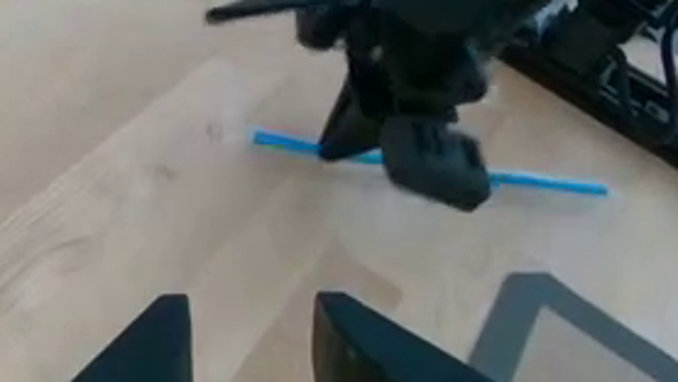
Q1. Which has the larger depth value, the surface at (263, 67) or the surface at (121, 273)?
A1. surface at (263, 67)

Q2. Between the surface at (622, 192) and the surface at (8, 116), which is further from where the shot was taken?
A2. surface at (622, 192)

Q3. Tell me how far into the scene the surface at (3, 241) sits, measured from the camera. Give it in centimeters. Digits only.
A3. 37.6

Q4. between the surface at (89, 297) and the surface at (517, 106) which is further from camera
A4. surface at (517, 106)

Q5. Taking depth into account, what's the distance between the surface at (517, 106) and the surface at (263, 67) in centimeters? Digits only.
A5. 20.9

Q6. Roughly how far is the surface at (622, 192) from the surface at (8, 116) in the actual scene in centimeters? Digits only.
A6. 43.6

